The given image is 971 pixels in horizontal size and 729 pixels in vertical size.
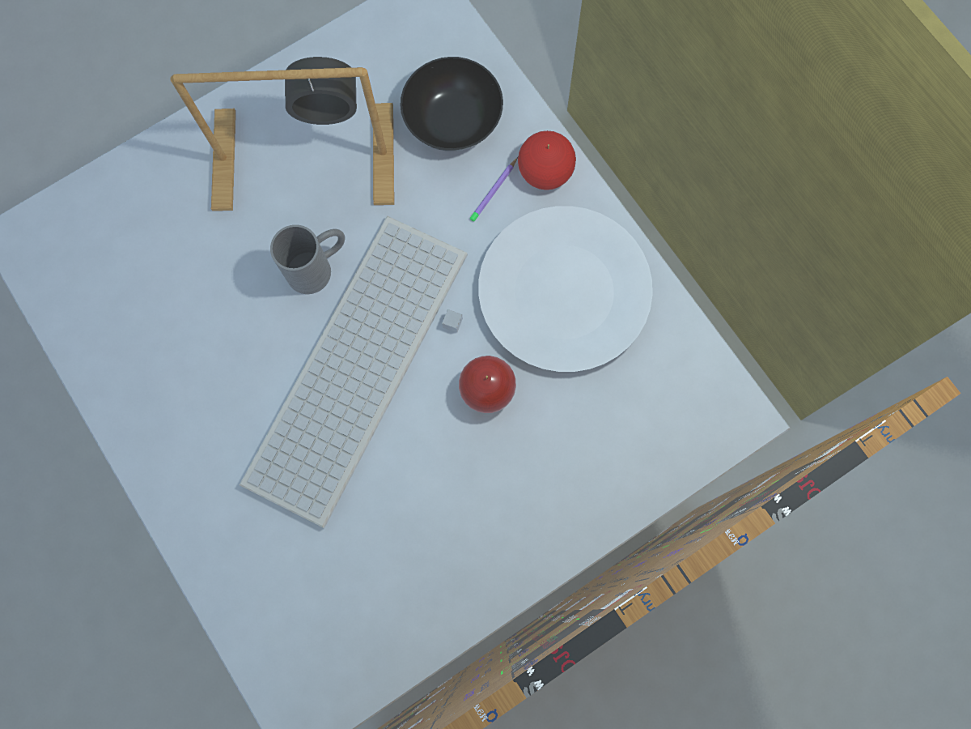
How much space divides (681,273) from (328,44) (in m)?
1.087

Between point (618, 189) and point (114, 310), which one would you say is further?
point (618, 189)

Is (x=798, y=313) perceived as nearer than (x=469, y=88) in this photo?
No

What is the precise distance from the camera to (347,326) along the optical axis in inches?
55.22

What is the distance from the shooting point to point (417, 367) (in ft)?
4.609

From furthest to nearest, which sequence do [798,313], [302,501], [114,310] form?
[798,313] → [114,310] → [302,501]

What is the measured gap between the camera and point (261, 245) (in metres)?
1.452

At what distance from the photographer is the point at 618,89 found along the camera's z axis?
6.806 ft

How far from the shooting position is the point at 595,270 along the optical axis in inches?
56.35

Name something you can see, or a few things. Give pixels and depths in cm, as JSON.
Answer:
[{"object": "plate", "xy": [565, 288], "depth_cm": 142.6}, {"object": "keyboard", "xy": [354, 372], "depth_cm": 138.7}]

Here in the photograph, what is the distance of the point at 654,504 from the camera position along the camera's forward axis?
1355 mm

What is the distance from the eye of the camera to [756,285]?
6.651 ft

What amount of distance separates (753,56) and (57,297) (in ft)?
3.620

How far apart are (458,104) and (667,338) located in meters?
0.470

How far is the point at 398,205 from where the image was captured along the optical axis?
146.4 cm

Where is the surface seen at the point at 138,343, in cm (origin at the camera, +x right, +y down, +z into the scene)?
(-49.2, -3.0, 141.9)

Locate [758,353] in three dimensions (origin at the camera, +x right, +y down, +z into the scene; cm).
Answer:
(60.8, -2.4, 222.5)

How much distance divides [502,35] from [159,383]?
1.446 meters
